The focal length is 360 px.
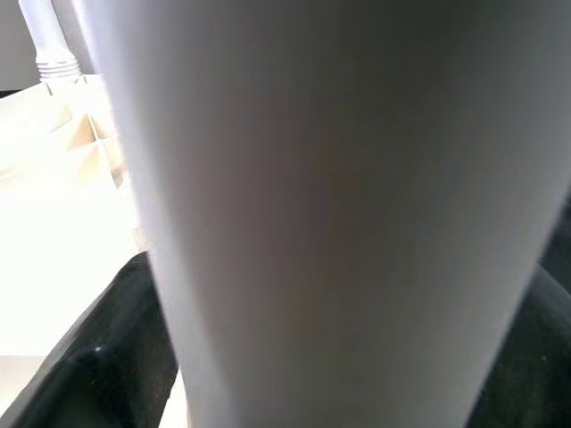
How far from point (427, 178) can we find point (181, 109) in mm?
35

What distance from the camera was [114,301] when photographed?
0.208ft

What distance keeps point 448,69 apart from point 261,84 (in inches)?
0.86

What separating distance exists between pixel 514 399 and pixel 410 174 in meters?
0.046

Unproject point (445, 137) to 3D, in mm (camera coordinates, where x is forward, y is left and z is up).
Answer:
(46, -21, 9)

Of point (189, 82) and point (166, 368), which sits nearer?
point (189, 82)

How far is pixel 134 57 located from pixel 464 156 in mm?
46

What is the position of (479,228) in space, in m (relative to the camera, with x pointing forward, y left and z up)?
(0.056, -0.030, -0.003)

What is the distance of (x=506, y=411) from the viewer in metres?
0.063

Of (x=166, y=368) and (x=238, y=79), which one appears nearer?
(x=238, y=79)

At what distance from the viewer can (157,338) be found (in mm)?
68

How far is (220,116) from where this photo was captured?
1.88 inches

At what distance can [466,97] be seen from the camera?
43 millimetres

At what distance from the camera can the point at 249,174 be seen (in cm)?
5.3

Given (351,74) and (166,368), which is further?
(166,368)

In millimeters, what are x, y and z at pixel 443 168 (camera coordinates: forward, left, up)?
(49, -22, 6)

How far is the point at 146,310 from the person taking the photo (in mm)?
65

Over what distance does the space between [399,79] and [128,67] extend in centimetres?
3.6

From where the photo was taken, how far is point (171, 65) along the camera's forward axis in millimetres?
45

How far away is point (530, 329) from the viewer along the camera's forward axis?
6.1 centimetres

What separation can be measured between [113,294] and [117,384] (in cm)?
1.5
